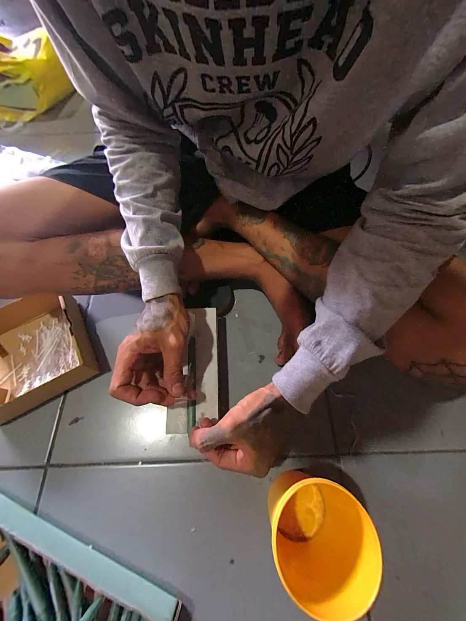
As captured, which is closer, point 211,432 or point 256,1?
point 256,1

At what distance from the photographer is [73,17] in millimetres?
197

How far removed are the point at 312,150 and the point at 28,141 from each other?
890mm

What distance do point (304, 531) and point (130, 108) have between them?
539 mm

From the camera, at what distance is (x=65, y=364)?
0.390 meters

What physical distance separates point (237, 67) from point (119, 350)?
11.53 inches

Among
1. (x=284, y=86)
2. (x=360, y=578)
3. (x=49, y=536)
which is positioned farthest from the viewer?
(x=49, y=536)

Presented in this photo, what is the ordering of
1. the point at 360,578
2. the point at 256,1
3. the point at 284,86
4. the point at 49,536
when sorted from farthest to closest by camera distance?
1. the point at 49,536
2. the point at 284,86
3. the point at 360,578
4. the point at 256,1

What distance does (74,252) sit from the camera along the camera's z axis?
0.323 m

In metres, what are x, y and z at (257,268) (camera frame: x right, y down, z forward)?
(0.041, -0.070, 0.402)

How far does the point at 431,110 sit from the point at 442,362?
22.4 cm

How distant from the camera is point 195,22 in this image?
0.179 metres

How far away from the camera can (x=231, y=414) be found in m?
0.245

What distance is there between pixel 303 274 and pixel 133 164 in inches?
10.40

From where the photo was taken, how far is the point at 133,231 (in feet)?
1.010

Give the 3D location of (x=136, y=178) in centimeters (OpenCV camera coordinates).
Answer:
(-12.2, -16.8, 30.4)

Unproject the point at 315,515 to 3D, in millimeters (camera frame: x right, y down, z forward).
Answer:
(103, 258, 300)

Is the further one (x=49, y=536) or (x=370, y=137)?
(x=49, y=536)

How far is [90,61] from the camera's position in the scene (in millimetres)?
227

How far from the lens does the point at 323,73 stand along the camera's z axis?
0.199 m

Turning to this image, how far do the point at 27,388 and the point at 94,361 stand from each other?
10.3 centimetres

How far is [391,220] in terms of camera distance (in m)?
0.245
